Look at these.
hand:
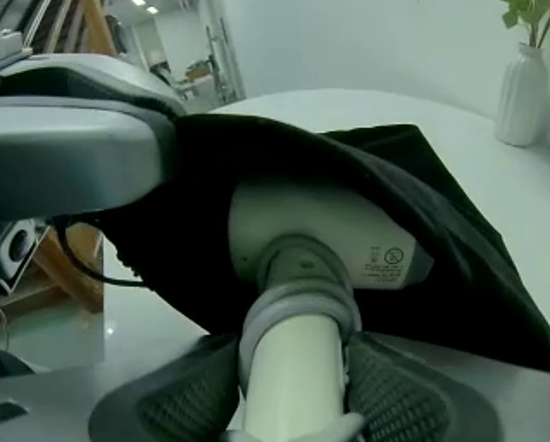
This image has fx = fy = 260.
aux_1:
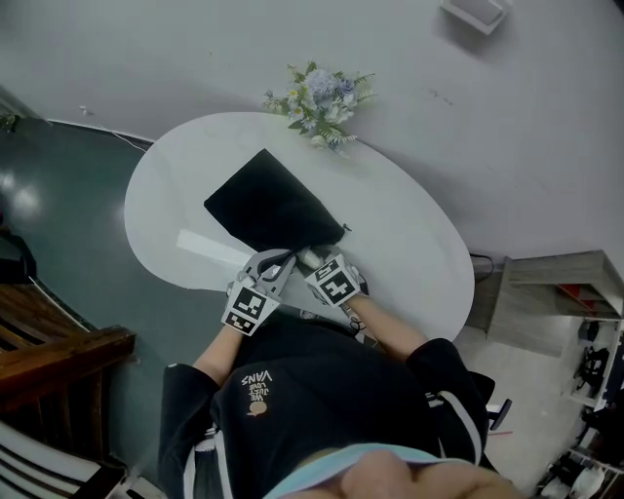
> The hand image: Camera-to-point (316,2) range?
0.688 m
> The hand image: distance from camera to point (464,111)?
0.358 m
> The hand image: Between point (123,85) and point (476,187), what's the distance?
0.310 m
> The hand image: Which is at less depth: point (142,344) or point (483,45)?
point (142,344)
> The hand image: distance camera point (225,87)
3.564 m
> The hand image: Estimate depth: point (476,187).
0.232 m
